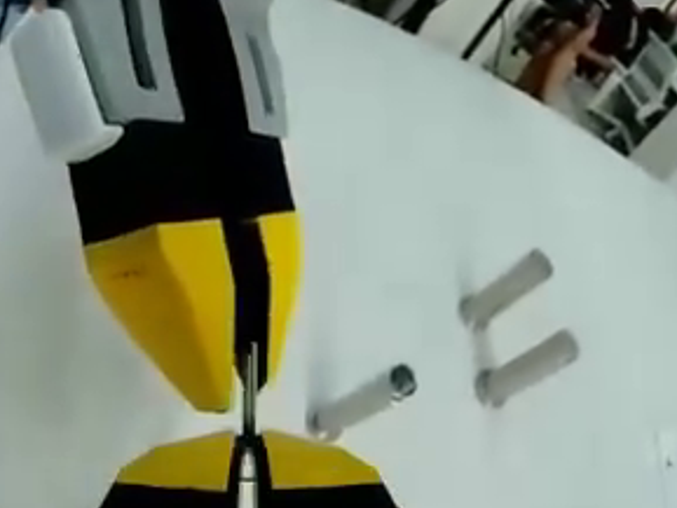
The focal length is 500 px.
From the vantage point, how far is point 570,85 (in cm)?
221.9

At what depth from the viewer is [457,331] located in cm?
30.1

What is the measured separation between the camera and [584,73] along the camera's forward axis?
2.144 m

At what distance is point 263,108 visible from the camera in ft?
0.441

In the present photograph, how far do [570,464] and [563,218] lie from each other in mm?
253

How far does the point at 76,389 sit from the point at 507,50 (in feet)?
8.319

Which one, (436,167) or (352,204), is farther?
(436,167)

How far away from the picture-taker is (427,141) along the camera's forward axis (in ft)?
1.338

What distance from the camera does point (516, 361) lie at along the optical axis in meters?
0.269

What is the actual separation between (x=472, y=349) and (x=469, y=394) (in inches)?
1.21

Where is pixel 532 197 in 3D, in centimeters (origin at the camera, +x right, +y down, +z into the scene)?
(18.9, -4.9, 45.2)

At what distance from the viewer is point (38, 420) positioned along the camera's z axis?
158mm

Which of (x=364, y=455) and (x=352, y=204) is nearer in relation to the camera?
(x=364, y=455)

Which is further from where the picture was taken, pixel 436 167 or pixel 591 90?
pixel 591 90

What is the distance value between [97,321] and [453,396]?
0.633 ft

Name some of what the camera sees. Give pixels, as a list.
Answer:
- cotter pin (249, 387)

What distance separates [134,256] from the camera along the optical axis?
9.6 cm

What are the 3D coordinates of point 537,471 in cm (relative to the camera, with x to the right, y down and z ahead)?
(13.1, 13.5, 27.4)
